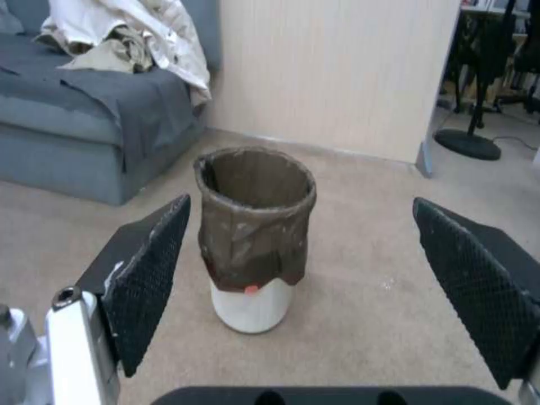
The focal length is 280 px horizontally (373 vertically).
is the trash can over 6.3 inches wide
Yes.
